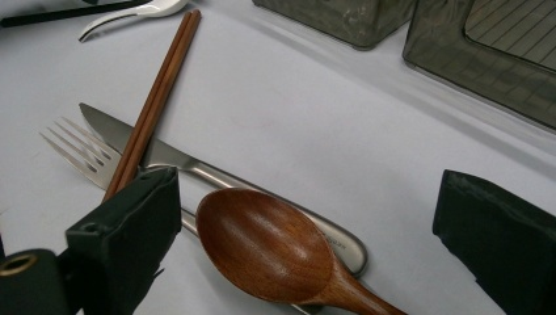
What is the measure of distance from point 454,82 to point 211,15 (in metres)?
0.236

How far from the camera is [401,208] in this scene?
0.142 meters

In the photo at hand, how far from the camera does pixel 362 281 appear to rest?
12.5cm

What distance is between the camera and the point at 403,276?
0.123 m

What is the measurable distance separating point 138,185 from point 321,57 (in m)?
0.187

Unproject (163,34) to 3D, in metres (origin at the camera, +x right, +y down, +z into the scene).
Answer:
(-0.115, -0.123, 0.285)

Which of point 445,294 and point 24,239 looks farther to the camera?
point 24,239

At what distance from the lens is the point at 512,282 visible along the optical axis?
64mm

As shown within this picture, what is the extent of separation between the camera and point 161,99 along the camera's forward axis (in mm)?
209

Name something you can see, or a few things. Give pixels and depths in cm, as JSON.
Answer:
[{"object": "wooden spoon", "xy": [262, 242], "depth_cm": 12.2}, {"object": "steel knife", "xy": [197, 168], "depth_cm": 16.9}, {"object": "fork", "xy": [79, 151], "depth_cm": 19.9}]

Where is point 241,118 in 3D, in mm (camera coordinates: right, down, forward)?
(-25, -26, 196)

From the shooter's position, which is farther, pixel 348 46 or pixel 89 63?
pixel 89 63

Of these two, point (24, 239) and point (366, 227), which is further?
point (24, 239)

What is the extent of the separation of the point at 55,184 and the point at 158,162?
7.2 cm

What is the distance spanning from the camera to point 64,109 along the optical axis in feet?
0.766

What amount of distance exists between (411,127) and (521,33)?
12.2 cm

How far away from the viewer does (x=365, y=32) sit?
0.210 m

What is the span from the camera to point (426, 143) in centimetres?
16.2
